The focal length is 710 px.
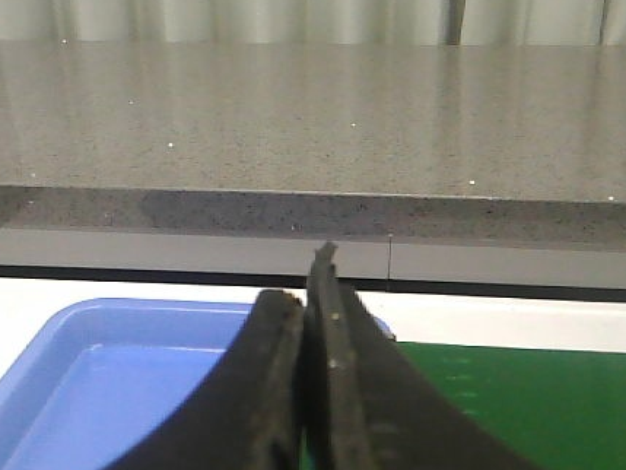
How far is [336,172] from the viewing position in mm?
651

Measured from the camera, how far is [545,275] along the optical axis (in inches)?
24.40

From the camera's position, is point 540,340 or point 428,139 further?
point 428,139

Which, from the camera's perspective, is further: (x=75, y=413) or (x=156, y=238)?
(x=156, y=238)

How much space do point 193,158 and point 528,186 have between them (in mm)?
311

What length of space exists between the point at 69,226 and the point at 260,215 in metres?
0.18

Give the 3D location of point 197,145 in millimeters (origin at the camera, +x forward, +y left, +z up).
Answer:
(721, 117, 91)

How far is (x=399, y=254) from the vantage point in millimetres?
630

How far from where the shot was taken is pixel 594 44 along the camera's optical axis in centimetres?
108.9

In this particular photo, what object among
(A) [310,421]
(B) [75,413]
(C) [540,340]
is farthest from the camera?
(C) [540,340]

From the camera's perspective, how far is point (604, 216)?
58.4 centimetres

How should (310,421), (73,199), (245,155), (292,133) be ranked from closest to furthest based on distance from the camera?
(310,421), (73,199), (245,155), (292,133)

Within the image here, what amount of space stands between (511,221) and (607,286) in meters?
0.10

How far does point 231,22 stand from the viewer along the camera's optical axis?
114.4 centimetres

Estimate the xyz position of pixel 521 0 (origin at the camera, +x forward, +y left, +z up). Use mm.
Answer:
(1094, -325, 364)

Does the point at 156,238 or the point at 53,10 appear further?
the point at 53,10

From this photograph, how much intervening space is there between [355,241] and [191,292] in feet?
0.50

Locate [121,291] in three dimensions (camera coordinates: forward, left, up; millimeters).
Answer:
(651, 172, -50)

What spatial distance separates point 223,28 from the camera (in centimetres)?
115.6

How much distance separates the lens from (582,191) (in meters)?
0.60

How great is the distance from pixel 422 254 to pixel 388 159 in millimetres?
105

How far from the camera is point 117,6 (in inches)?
44.89

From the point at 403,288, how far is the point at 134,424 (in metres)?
0.26
